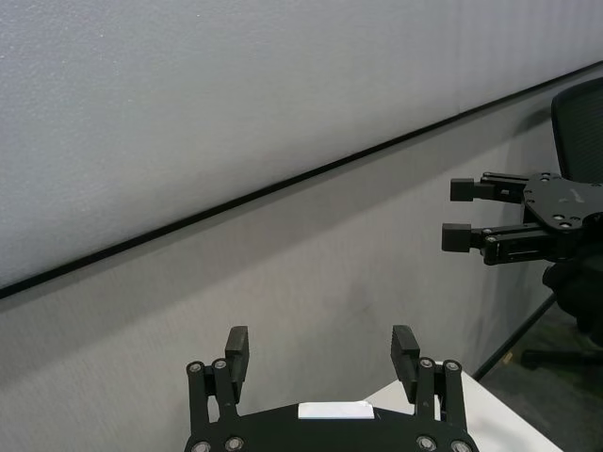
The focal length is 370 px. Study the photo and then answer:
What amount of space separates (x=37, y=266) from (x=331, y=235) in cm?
44.9

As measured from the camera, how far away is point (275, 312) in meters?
0.662

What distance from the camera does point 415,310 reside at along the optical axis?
0.925m

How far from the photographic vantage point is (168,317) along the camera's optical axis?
1.788 ft

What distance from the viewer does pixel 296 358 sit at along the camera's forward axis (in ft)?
2.390

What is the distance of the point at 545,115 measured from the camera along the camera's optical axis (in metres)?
1.016

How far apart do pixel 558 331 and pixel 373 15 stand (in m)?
1.739

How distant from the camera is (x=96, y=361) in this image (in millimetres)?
502

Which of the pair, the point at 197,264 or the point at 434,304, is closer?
the point at 197,264

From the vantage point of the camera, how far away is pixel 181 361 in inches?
22.77

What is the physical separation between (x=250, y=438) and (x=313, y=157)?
0.518m

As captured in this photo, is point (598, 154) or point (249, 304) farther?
point (598, 154)

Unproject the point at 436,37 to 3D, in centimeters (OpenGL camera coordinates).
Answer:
(25.2, 34.8, -66.2)

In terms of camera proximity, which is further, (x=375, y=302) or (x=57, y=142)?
(x=375, y=302)

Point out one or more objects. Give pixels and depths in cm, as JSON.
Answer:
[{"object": "black office chair", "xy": [578, 121], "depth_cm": 94.9}, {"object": "black strip", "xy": [283, 186], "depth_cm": 57.1}]

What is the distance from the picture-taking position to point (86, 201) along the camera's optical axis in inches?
16.66

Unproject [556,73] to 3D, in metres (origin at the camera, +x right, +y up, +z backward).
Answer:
(0.676, 0.407, -0.955)

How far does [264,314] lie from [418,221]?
16.04 inches
